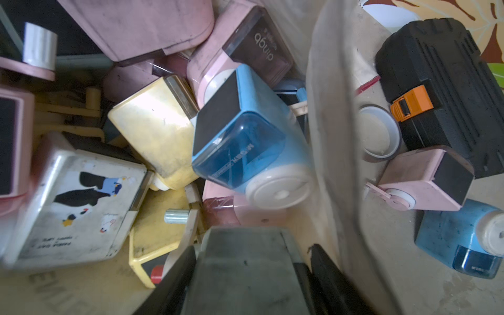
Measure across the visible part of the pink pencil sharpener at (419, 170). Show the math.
Physical size ≈ 7.7 cm
Edge pixels: (419, 209), (420, 149)
Size in pixels = √((420 - 419)² + (209 - 149)²) = 60 px
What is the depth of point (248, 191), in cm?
11.2
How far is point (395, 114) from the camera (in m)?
0.30
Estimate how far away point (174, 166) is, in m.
0.15
